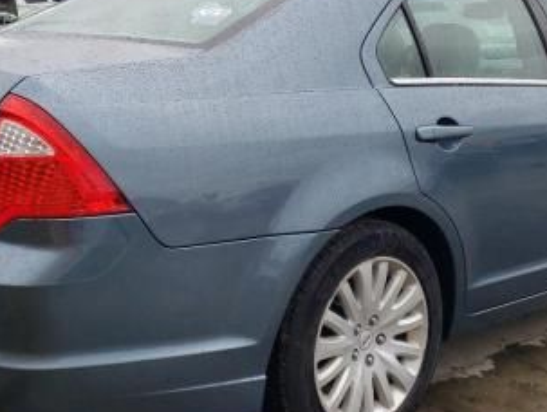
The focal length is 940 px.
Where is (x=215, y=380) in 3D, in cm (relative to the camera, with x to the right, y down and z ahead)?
(-15, 46, 248)

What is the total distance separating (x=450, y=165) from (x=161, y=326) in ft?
3.67

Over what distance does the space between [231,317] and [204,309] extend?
9cm

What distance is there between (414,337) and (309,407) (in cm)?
49

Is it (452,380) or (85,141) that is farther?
(452,380)

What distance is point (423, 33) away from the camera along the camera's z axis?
10.2 feet

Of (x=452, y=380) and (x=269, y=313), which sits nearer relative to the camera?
(x=269, y=313)

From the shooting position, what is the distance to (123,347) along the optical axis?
2.33 metres

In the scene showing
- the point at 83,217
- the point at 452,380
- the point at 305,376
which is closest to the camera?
the point at 83,217

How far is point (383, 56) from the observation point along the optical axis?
115 inches

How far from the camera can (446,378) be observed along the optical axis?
3.60 metres

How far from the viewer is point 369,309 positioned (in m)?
2.83

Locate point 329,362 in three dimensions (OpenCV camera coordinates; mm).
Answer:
(165, 458, 2779)

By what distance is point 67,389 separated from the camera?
2.30 metres

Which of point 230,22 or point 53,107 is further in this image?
point 230,22

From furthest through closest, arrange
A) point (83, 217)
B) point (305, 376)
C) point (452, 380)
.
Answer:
1. point (452, 380)
2. point (305, 376)
3. point (83, 217)

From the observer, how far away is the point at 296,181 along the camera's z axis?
2542 mm

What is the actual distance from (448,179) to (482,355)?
1.16 metres

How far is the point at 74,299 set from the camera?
87.6 inches

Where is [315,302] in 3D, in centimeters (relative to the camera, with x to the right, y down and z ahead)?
(12, 27, 264)

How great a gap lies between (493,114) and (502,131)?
0.06 m

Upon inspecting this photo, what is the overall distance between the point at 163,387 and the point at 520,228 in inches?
58.5

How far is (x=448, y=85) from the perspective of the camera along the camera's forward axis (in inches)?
121
